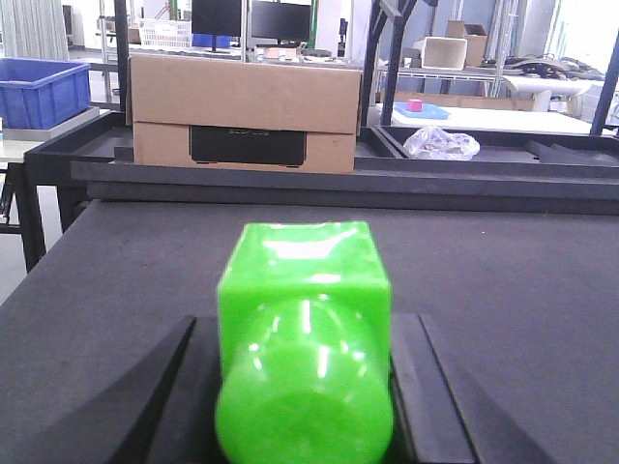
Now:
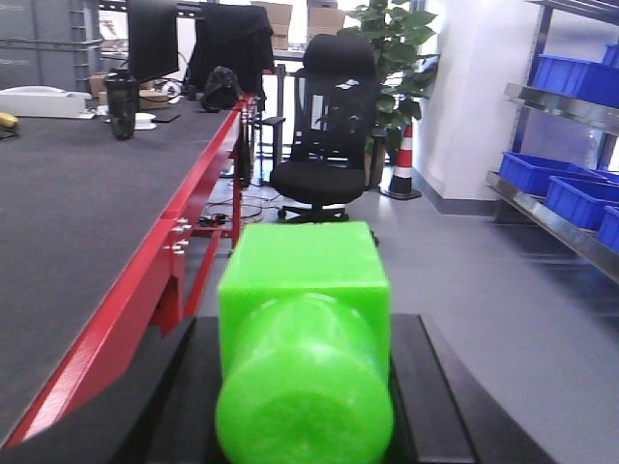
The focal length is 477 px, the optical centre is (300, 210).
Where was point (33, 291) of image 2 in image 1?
[30, 298]
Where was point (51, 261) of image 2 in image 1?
[51, 265]
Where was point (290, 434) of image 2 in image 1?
moved
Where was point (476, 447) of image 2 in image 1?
on the gripper
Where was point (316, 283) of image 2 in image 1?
moved
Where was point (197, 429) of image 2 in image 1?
on the gripper
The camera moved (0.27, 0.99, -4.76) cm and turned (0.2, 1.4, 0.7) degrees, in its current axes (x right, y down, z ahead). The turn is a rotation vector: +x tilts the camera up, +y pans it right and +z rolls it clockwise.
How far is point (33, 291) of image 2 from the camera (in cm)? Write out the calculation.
In image 1: (30, 298)
Lens distortion: small
With the camera's turn undone = (30, 298) rotated by (-0.2, -1.4, -0.7) degrees = (15, 304)
Disparity in x = 15 - 33 = -18 px
Pixels from centre = 15 - 300 = -285 px
Depth = (focal length * move right - pixels from centre * move ahead) / disparity = (477 * 0.27 - (-285) * (-4.76)) / (-18) = (128.79 - 1356.6) / (-18) = -1227.81 / (-18) = 68.2 cm
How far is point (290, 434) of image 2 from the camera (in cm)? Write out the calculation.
In image 1: it moved, so can't triangulate
Depth by eye ≈ 7.7 cm
